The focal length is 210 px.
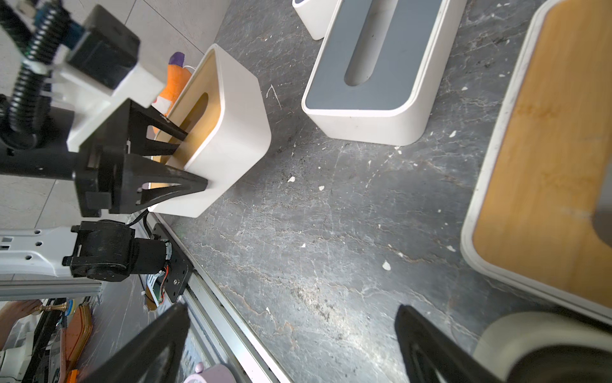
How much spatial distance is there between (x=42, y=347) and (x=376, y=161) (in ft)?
4.684

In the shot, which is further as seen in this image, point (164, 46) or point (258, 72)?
point (164, 46)

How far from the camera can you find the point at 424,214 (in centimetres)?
20.3

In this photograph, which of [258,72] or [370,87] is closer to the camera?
[370,87]

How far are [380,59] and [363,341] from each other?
25.4 cm

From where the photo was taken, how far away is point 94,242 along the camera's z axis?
34.0 centimetres

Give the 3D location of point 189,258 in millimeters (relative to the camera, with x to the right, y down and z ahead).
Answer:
(-202, 118, 409)

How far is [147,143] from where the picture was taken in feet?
0.705

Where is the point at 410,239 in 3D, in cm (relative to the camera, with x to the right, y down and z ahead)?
(11.0, 4.3, 20.5)

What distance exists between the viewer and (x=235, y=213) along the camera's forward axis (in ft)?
1.198

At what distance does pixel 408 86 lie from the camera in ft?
0.603

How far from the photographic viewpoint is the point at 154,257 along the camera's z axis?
40.6 cm

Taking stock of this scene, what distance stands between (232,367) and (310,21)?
476 mm

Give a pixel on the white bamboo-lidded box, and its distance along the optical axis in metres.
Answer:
(231, 126), 0.190 metres

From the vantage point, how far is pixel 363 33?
23.3 centimetres

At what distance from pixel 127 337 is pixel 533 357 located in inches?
25.29

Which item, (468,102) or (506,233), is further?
(468,102)

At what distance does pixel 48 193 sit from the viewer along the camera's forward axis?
1.744 feet
